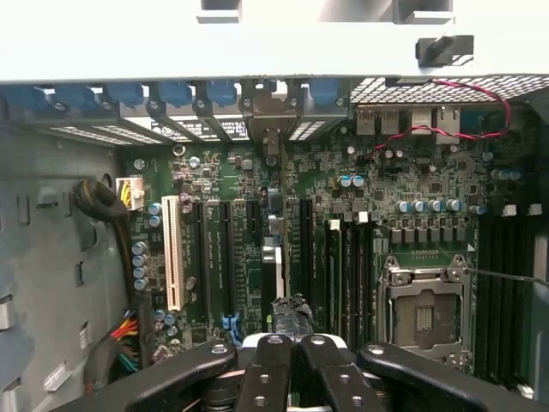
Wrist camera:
Q1. The spot at pixel <383, 104> is how far from the camera? (in metres) Leave out the unit.
A1. 0.225

Q2. Which is farther out, the spot at pixel <61, 205> or the spot at pixel <381, 229>?
A2. spot at pixel <381, 229>

Q3. Between the spot at pixel <381, 229> and the spot at pixel <132, 305>, what's the distance? (in metres) Leave out the unit.
A3. 0.197

Q4. Determine whether the spot at pixel <439, 57> or the spot at pixel <500, 156> is closer to the camera.
A4. spot at pixel <439, 57>

